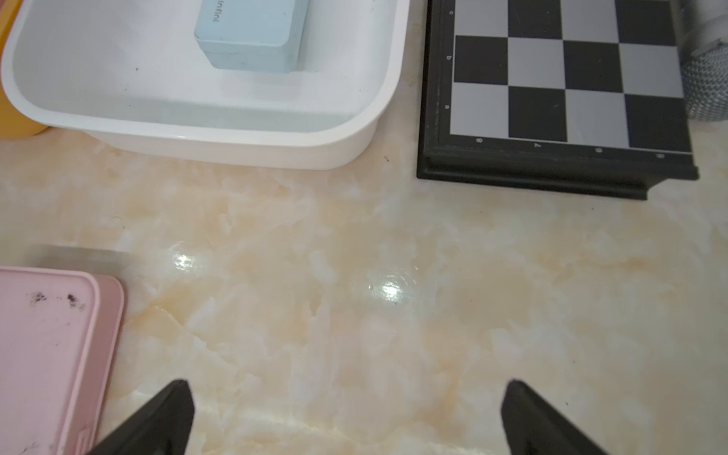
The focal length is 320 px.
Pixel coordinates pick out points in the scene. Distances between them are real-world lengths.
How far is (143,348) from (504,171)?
0.901 ft

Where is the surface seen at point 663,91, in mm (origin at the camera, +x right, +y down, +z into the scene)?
(190, -81, 212)

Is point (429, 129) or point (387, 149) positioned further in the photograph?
point (387, 149)

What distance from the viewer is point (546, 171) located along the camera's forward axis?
0.216 m

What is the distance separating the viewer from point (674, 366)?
20.9 cm

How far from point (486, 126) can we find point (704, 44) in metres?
0.154

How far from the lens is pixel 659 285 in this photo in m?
0.221

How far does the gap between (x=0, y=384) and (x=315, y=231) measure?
0.207 m

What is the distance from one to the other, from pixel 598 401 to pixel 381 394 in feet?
0.436

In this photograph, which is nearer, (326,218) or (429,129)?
(429,129)

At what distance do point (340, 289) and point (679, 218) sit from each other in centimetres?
23.9

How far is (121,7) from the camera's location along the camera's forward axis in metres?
0.258

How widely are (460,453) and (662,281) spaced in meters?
0.169

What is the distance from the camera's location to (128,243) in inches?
9.19

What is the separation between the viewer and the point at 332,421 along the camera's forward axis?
203 millimetres

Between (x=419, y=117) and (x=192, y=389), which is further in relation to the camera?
(x=419, y=117)

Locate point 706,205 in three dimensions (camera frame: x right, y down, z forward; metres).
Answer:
(0.237, -0.014, 0.233)

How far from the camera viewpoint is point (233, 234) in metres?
0.234

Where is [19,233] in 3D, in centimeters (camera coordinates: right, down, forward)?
(-27.1, 0.5, 23.7)

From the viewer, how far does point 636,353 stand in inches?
8.32

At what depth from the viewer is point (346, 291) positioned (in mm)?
223
